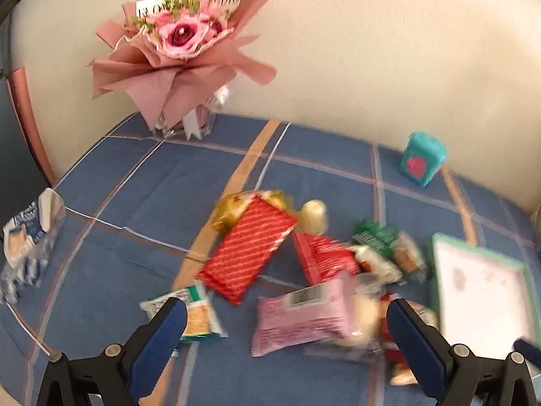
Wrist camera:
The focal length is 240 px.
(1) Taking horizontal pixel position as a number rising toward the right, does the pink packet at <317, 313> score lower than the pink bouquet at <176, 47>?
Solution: No.
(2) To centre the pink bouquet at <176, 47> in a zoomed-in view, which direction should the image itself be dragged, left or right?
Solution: Right.
